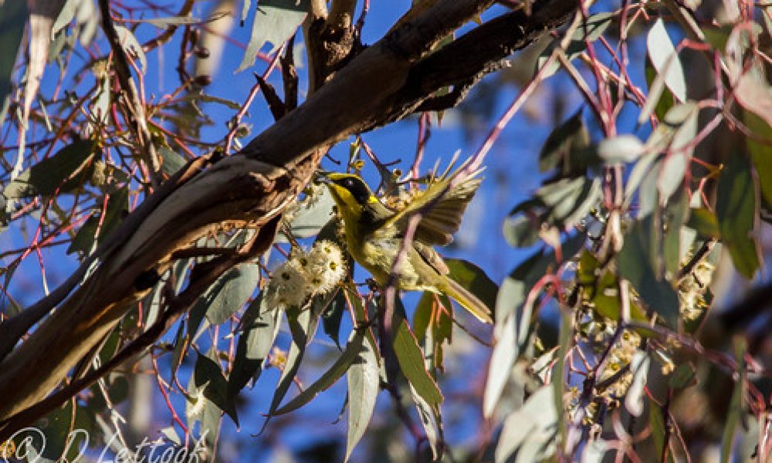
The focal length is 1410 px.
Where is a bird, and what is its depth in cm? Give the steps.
Pixel: (391, 226)
Endpoints: (319, 177), (492, 317)
Apparent span = √((492 − 319)² + (317 − 177)²) = 223 px
Real span ≈ 15.0 cm
Distance = focal length × real span ÷ apparent span = 1410 × 15.0 ÷ 223 = 94.8 cm
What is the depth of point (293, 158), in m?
0.735
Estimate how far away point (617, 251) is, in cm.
67.9
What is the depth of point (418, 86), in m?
0.756
